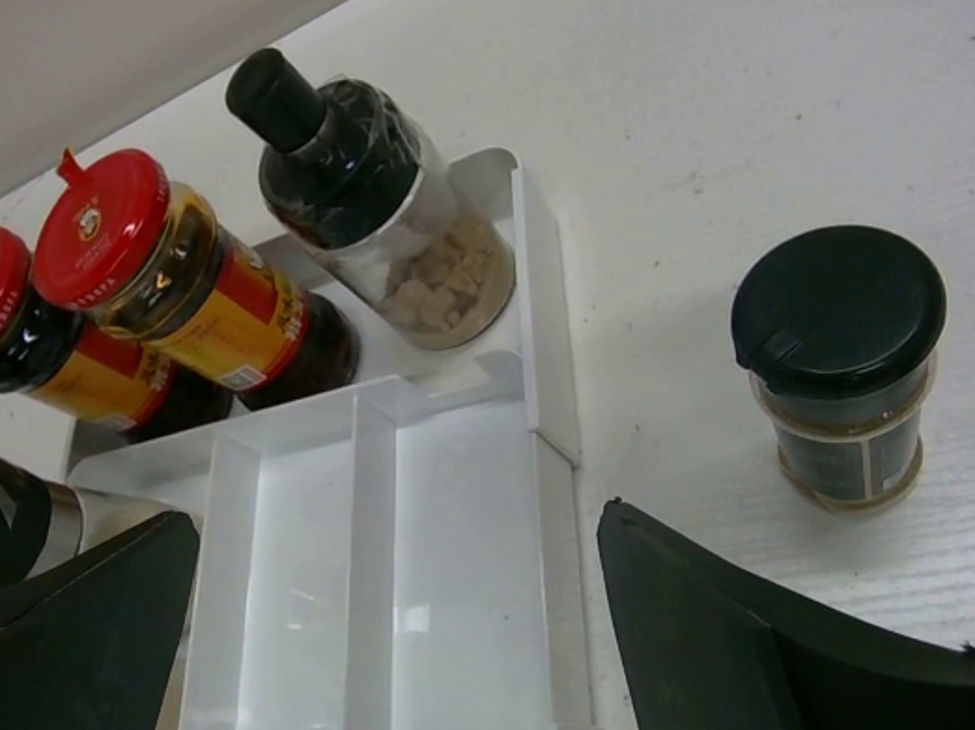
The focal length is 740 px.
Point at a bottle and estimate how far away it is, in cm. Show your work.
Location: (352, 174)
Edges: (308, 252), (425, 134)
Apparent size = sqrt((425 - 308)**2 + (252 - 134)**2) = 166 px
True size ~ 6.0 cm
Depth = focal length * true size / apparent size = 740 * 6.0 / 166 = 26.7 cm
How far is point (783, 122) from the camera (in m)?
0.294
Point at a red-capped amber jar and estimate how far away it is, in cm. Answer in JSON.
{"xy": [137, 252], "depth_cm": 25.5}
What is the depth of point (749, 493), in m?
0.251
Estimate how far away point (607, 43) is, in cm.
35.8
